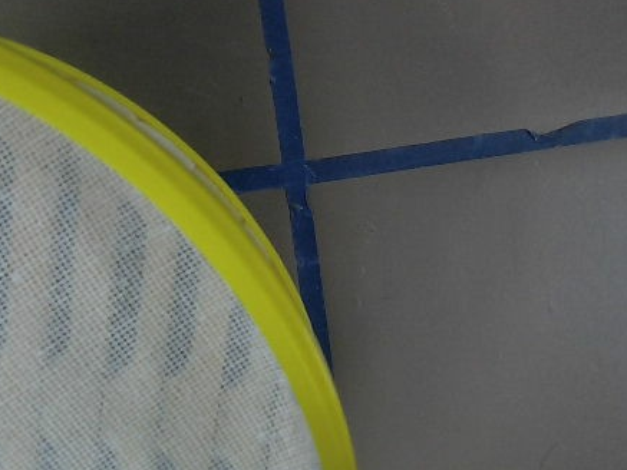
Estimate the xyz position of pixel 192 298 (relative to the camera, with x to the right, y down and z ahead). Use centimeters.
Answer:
(-2.8, 1.5, 15.1)

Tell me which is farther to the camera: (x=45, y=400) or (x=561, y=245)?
(x=561, y=245)

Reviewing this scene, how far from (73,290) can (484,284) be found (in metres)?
0.194

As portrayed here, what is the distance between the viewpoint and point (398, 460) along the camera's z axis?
0.992ft

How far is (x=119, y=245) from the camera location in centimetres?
14.9

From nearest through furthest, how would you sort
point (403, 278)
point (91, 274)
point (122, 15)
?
point (91, 274) → point (122, 15) → point (403, 278)

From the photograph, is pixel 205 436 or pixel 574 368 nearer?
pixel 205 436

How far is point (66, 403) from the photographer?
0.511 feet

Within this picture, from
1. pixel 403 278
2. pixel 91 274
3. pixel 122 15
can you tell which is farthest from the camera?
pixel 403 278

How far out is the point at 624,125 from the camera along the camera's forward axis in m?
0.293

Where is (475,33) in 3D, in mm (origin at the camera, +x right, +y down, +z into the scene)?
(66, -82, 281)

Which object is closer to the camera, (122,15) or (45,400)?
(45,400)

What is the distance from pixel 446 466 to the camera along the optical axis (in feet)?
1.002

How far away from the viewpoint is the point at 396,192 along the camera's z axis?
286 mm

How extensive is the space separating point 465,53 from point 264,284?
7.47 inches

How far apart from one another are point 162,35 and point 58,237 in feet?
0.468

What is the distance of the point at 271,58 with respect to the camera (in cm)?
27.3

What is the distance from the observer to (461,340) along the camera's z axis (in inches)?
11.72

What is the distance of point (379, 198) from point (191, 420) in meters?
0.153

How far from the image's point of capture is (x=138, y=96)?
0.881 feet

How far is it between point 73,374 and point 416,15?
198 millimetres

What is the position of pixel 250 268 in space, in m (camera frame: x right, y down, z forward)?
(-0.012, 0.006, 0.126)
